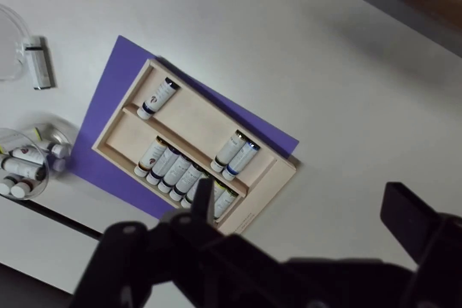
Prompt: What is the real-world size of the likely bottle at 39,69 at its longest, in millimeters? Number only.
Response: 79

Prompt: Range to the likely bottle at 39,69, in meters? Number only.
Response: 0.496

